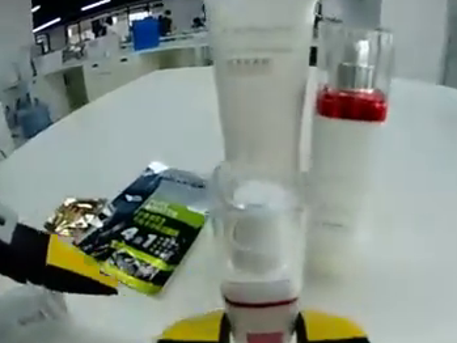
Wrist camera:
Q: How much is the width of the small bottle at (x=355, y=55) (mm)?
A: I'd estimate 34 mm.
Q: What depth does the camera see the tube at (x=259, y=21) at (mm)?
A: I'd estimate 120 mm.
